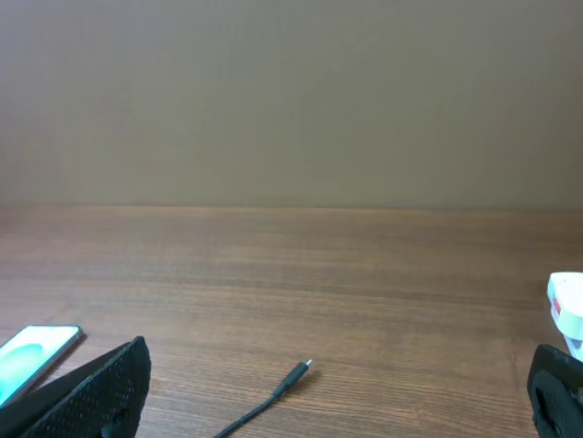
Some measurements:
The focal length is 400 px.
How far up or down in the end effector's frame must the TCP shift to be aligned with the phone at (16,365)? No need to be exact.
down: 20 centimetres
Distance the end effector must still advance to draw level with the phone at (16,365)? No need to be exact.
20 centimetres
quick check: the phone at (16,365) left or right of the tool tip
left
